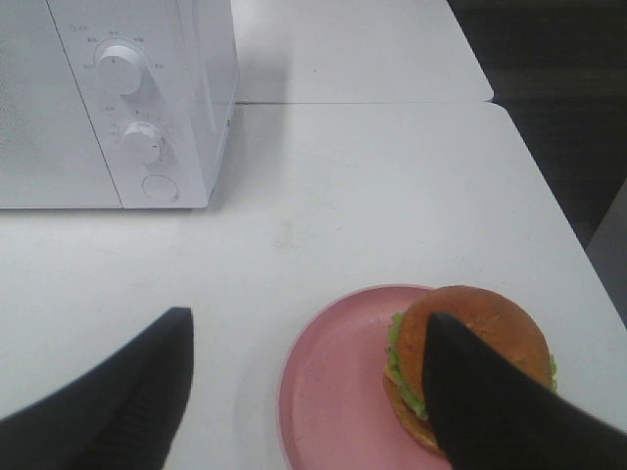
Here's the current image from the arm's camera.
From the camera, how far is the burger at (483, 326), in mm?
322 mm
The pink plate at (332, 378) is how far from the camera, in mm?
405 mm
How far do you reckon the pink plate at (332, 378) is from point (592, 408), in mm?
204 mm
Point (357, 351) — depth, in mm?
423 mm
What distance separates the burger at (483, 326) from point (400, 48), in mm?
635 mm
